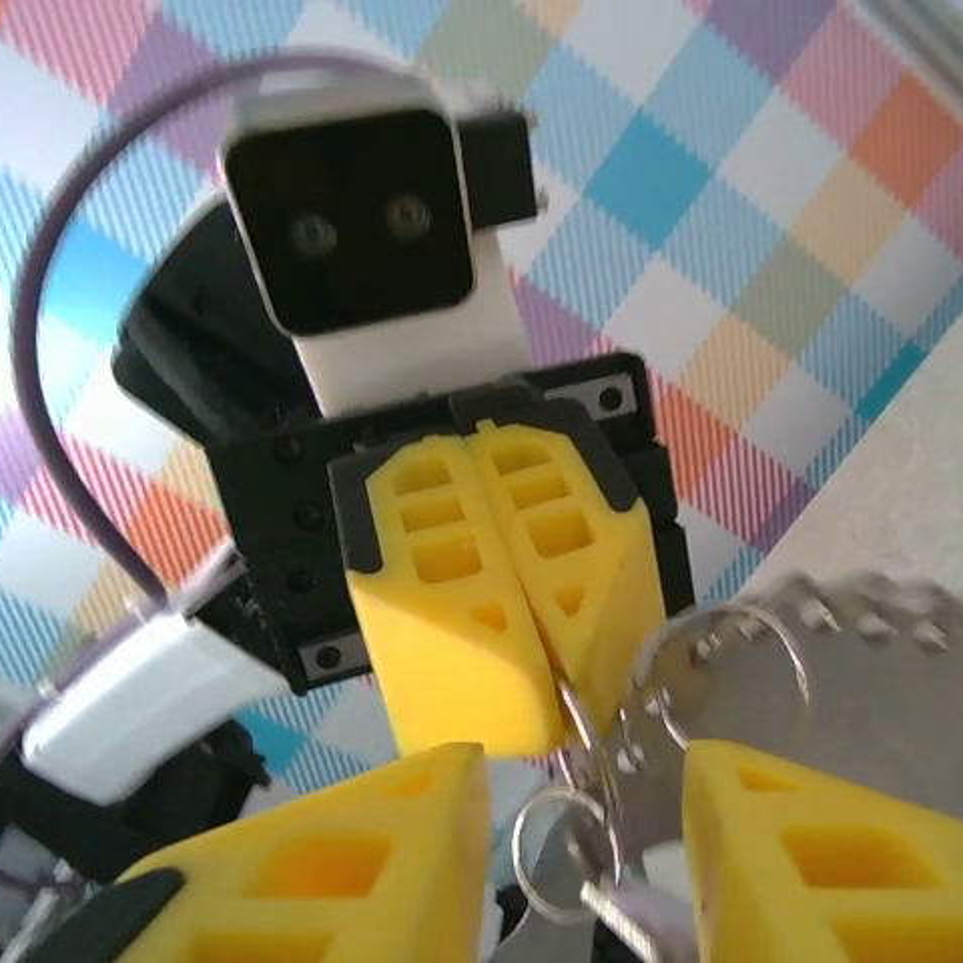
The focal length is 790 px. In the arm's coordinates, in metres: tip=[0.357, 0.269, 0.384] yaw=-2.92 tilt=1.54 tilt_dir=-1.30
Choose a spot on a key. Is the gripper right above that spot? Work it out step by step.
Key: at (638, 907)
Going straight down, the gripper lands: right of the image
Gap right in the image ~ -0.014 m
Gap up in the image ~ -0.001 m
Image right, in the arm's axes = (cos(yaw), sin(yaw)) = (cos(-2.92), sin(-2.92)) = (-0.976, -0.220)
Image up, in the arm's axes = (-sin(yaw), cos(yaw)) = (0.220, -0.976)
Move = gap right * image right + gap up * image up = -0.014 * (-0.976, -0.220) + (-0.001) * (0.220, -0.976) = (0.013, 0.004) m
New position = tip + move = (0.357, 0.269) + (0.013, 0.004) = (0.370, 0.273) m
Distance to move = sqrt(0.013**2 + 0.004**2) = 0.014 m
Lined up (within 0.02 m)? 0.014 < 0.02, so yes
